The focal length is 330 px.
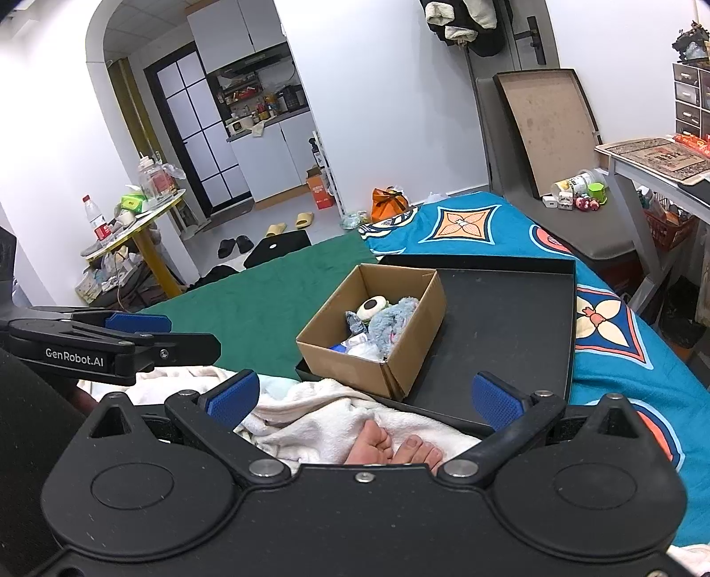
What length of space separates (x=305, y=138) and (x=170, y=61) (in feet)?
5.994

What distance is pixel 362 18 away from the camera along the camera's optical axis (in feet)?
4.180

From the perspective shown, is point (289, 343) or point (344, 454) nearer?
point (344, 454)

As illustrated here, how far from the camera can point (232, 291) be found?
89.4cm

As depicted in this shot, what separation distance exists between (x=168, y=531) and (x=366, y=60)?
1.857 m

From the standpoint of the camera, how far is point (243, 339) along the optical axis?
69.9 cm

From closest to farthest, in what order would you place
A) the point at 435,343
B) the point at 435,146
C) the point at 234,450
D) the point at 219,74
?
the point at 234,450, the point at 435,343, the point at 435,146, the point at 219,74

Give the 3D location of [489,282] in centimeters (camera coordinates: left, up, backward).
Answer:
(-23.4, 1.8, -59.7)

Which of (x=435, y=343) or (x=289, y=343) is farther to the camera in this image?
(x=289, y=343)

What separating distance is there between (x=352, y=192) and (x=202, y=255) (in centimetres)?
150.3

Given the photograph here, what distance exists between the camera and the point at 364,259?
2.675 feet

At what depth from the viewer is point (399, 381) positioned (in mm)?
422

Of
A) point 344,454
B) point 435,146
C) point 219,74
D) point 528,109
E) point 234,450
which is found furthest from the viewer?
point 219,74

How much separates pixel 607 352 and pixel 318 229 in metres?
1.972

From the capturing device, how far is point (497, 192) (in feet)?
6.067

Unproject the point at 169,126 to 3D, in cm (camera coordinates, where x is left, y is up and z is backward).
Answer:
(206.5, 174.1, -273.3)

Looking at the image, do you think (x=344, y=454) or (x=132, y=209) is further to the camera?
(x=132, y=209)

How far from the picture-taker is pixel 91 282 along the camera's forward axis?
1379 mm

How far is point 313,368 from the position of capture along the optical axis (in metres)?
0.486

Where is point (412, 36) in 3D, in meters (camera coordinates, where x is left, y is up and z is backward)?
(-0.247, 1.344, -1.351)

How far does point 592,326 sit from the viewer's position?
44.0 centimetres

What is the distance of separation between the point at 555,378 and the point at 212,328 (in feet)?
2.481

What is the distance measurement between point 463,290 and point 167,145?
3.552 metres
